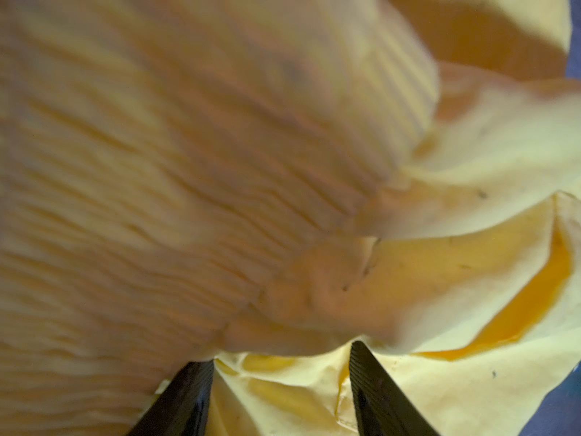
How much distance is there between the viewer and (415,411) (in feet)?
0.211

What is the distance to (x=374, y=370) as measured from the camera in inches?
3.08

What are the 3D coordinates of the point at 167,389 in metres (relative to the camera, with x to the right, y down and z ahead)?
(-0.035, 0.046, 0.069)

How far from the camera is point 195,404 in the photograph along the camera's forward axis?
7.5 cm

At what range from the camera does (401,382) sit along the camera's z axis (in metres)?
0.135

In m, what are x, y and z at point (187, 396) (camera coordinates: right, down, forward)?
(-0.030, 0.048, 0.070)

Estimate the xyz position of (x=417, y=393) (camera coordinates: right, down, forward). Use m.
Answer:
(0.070, 0.091, 0.139)

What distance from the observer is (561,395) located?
0.243m

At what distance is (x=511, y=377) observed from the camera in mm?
148

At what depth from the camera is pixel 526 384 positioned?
0.153 meters

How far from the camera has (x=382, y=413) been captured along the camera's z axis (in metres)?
0.067

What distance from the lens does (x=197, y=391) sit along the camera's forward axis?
7.7 cm
